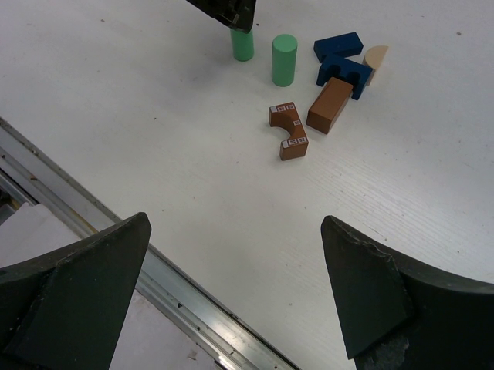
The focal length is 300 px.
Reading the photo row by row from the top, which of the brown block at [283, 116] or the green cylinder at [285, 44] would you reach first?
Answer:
the green cylinder
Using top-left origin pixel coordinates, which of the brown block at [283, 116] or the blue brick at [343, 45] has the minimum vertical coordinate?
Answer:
the blue brick
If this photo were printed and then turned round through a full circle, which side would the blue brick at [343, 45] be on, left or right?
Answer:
right
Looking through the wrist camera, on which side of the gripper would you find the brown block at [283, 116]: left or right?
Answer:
right
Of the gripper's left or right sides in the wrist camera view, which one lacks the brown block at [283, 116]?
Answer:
left
